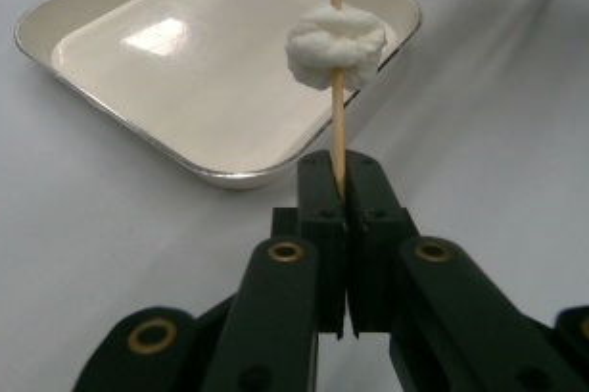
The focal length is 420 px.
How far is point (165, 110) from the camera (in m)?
0.18
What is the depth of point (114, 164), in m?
0.16
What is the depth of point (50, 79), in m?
0.19
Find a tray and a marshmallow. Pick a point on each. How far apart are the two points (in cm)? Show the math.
Tray: pixel (160, 35), depth ~ 21.1 cm
Marshmallow: pixel (334, 39), depth ~ 9.6 cm
Difference in the image plane ~ 8.5 cm
Depth difference = 21.1 - 9.6 = 11.5 cm
Total distance = sqrt(difference in the image plane**2 + depth difference**2) = sqrt(8.5**2 + 11.5**2) = 14.3 cm
